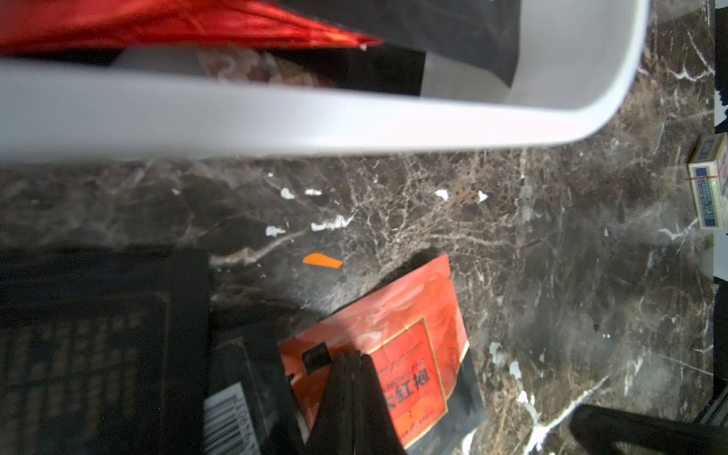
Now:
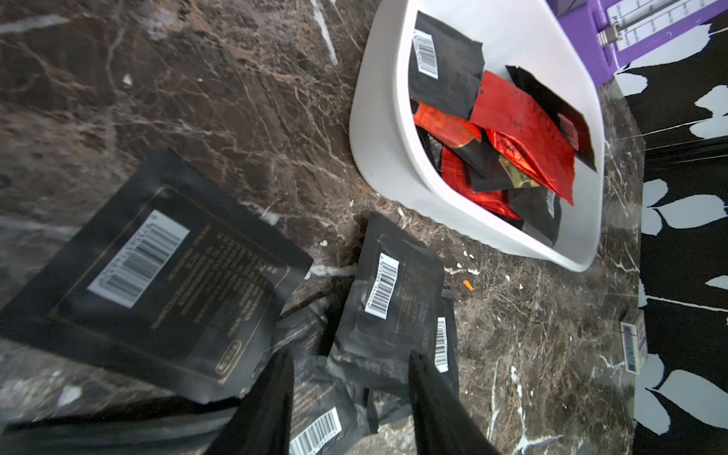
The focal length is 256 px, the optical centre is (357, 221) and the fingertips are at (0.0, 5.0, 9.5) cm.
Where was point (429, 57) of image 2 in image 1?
out of view
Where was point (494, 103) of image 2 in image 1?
out of view
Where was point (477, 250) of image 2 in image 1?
[334, 170]
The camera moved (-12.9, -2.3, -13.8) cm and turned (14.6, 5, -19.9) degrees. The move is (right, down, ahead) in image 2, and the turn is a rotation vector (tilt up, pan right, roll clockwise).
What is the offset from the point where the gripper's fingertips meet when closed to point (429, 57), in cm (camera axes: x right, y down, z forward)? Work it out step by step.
Same point in image 1: out of view, so can't triangulate
Depth ~ 17.0 cm
Right of the camera ~ 4.8 cm
Down from the camera ~ -10.2 cm
From the fingertips = (right, down, depth) - fingertips = (4.8, -10.2, 17.0) - (0.0, 5.0, 9.5) = (4.8, -15.2, 7.5) cm
Between the fingers? no
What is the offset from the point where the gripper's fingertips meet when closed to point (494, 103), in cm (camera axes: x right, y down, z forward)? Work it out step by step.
Same point in image 1: out of view, so can't triangulate
Depth ~ 18.3 cm
Right of the camera ~ 9.9 cm
Down from the camera ~ -7.9 cm
From the fingertips = (right, down, depth) - fingertips = (9.9, -7.9, 18.3) - (0.0, 5.0, 9.5) = (9.9, -12.9, 8.8) cm
Between the fingers? no
